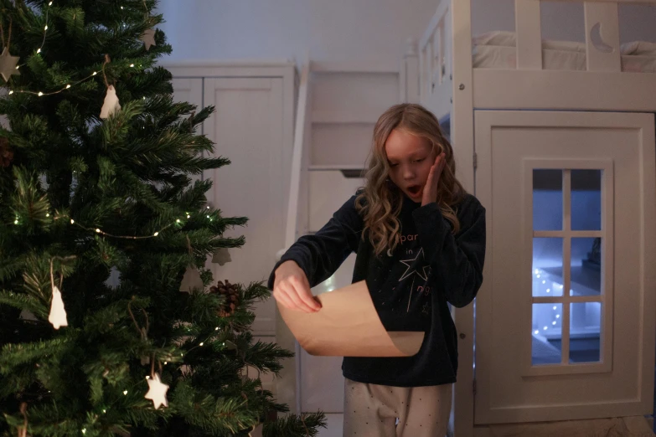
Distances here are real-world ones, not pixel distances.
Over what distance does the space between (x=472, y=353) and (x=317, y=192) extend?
3.32 ft

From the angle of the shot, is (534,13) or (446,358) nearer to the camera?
(446,358)

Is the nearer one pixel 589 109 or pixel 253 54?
pixel 589 109

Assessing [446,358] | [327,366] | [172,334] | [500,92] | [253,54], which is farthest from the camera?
[253,54]

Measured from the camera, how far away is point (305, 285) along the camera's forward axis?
0.94m

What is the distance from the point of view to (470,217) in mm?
1217

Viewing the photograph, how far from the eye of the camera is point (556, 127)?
176 cm

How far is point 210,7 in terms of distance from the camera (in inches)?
114

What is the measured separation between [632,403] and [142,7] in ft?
6.23

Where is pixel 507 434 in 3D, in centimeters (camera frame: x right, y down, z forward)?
(59, 71, 175)

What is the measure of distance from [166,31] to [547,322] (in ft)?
7.87

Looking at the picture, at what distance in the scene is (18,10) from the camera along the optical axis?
91 centimetres

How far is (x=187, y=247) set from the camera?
0.99m

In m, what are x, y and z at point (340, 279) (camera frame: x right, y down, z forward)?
(0.05, 0.25, 2.20)

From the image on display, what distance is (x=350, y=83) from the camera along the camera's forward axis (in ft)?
9.32

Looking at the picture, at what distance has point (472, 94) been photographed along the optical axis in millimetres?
1723

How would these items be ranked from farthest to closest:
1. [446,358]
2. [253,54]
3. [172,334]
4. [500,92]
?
[253,54] > [500,92] > [446,358] > [172,334]

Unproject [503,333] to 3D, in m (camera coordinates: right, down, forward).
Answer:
(0.57, 0.38, 1.75)

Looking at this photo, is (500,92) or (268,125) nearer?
(500,92)

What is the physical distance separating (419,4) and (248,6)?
0.93m

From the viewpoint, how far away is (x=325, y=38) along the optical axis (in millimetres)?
2896

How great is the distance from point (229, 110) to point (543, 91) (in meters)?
1.41

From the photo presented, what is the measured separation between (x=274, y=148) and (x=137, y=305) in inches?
65.6
